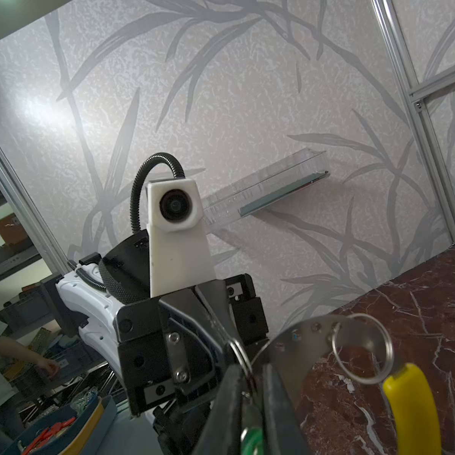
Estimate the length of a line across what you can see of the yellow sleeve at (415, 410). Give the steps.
Actual size ~ 1.7 cm
Edge pixels: (393, 416), (435, 406)
Apparent size = sqrt((435 - 393)**2 + (416 - 406)**2) = 43 px
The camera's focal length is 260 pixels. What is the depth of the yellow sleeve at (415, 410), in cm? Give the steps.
Depth = focal length * actual size / apparent size = 260 * 1.7 / 43 = 10.3 cm
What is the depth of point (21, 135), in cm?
64.7
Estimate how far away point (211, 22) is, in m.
0.643
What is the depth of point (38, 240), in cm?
66.7
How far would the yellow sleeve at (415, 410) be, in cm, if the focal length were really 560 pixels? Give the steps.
Depth = focal length * actual size / apparent size = 560 * 1.7 / 43 = 22.1 cm
